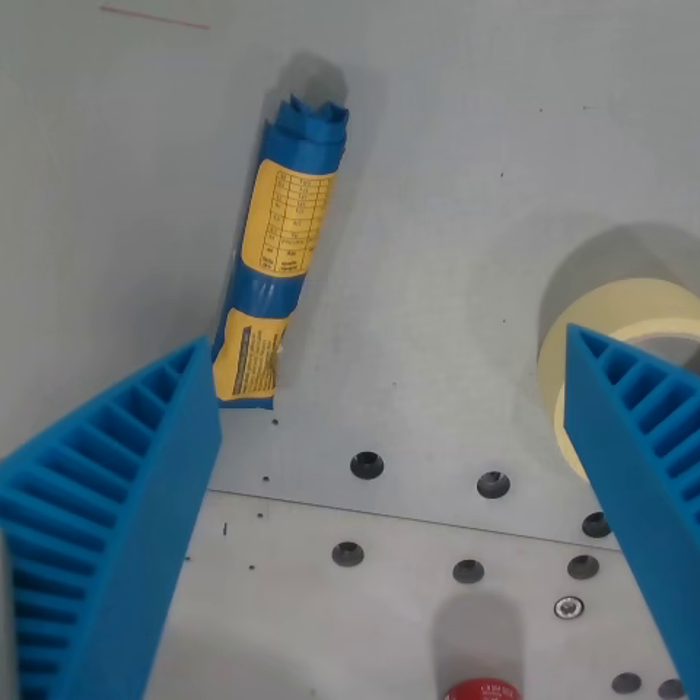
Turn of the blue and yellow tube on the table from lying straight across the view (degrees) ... 74
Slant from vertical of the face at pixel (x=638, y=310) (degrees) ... 0
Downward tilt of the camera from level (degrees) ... 64
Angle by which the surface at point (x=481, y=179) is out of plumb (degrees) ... 90
